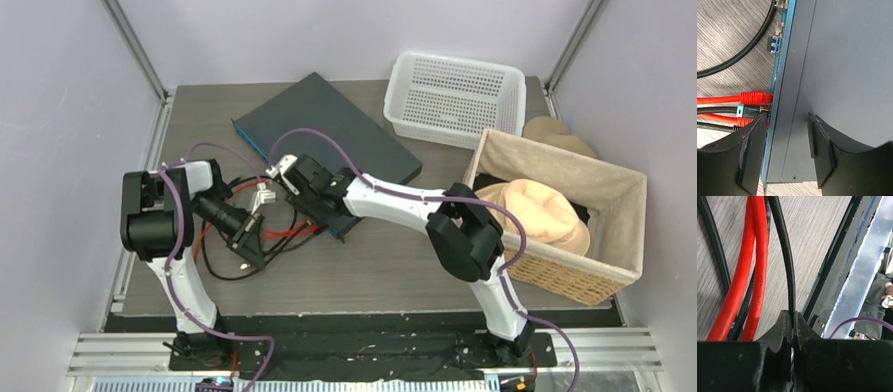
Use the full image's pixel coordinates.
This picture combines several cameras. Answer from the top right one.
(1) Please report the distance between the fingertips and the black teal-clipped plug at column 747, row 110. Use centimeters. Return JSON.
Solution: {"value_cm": 3.7}
